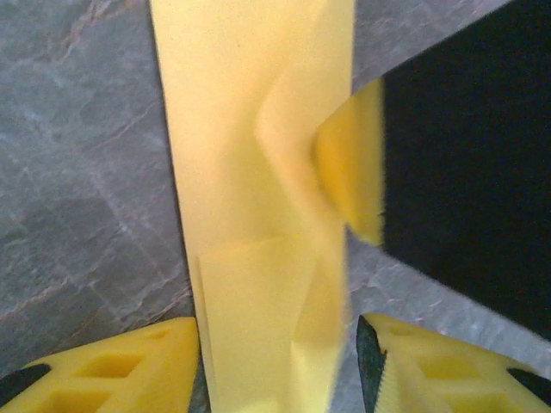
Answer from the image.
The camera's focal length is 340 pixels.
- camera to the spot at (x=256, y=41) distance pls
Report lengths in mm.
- Around 113 mm.
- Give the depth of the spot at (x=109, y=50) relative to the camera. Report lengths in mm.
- Around 93 mm.
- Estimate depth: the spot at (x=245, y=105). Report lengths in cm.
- Around 11.0 cm.
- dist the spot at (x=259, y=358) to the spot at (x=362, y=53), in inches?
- Around 5.0 in.
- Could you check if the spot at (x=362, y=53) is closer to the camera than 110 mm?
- Nope.
